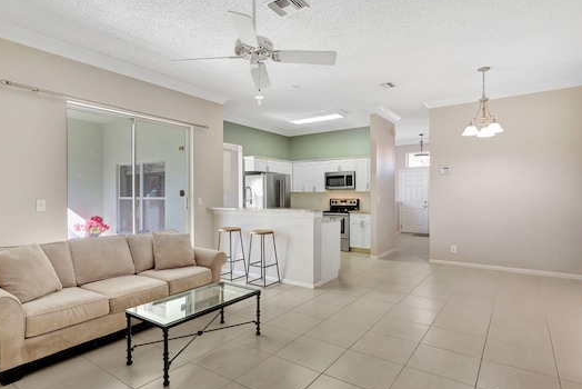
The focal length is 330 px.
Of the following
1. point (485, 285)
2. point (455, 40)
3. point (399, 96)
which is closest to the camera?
point (455, 40)

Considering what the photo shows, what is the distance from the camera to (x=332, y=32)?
11.0 feet

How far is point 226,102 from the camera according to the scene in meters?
5.83

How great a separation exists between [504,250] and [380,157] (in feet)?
8.80

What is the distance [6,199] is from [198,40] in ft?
8.28

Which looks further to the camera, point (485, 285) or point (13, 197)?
point (485, 285)

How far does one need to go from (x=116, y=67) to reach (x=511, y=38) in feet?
14.8

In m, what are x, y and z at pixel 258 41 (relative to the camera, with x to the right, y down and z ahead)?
(-0.27, -1.21, 2.58)

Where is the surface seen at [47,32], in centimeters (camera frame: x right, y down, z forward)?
(-250, -165, 322)

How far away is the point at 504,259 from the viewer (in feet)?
18.0

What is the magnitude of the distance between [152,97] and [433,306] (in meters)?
4.50

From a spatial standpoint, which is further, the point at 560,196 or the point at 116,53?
the point at 560,196

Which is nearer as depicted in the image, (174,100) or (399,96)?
(174,100)

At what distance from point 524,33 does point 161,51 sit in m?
3.92

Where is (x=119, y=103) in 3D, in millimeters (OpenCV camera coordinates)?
(-2194, -1154, 4061)

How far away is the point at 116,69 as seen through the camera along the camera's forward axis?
3983mm

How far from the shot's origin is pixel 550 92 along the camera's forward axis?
5.11 metres

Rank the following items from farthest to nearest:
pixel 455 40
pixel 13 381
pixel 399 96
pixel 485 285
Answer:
pixel 399 96 → pixel 485 285 → pixel 455 40 → pixel 13 381

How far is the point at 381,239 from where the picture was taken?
677 cm

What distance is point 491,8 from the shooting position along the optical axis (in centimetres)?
296

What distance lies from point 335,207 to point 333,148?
1.48m

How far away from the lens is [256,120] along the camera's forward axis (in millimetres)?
7298

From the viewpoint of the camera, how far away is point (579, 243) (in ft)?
16.3
